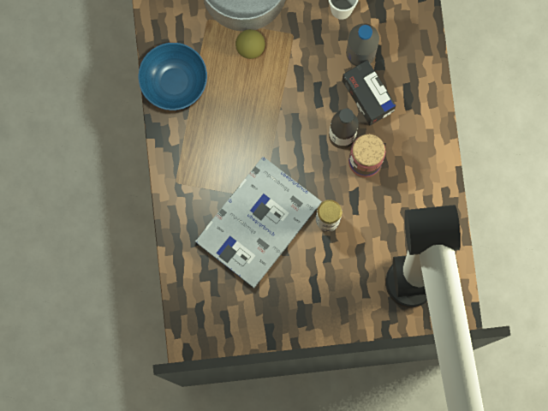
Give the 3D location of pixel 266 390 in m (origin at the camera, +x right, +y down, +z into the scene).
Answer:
(-0.019, 0.482, 4.046)

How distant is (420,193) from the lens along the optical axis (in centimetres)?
348.7

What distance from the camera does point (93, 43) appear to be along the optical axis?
417.8 centimetres

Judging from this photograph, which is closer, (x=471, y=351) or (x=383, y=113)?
(x=471, y=351)

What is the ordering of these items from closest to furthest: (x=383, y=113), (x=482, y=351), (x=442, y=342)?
(x=442, y=342) → (x=383, y=113) → (x=482, y=351)

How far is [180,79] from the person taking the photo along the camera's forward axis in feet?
11.55

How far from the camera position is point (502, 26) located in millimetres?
4181

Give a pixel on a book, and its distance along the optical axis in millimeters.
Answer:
(258, 222), 3455 millimeters

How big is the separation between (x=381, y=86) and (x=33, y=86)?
1132mm

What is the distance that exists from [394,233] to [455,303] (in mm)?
595

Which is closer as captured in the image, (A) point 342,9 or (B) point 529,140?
(A) point 342,9

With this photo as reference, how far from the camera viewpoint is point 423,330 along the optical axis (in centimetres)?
344.4

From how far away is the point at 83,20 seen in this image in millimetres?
4187

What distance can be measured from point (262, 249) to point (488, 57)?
1062 mm

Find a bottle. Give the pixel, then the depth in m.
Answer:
(343, 128), 3.333 m

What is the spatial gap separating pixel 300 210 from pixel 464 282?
0.40m

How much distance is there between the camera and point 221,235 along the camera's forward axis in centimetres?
345.1

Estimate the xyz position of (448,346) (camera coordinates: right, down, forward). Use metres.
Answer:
(0.324, 0.262, 2.897)

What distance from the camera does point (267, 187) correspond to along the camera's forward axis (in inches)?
136.44
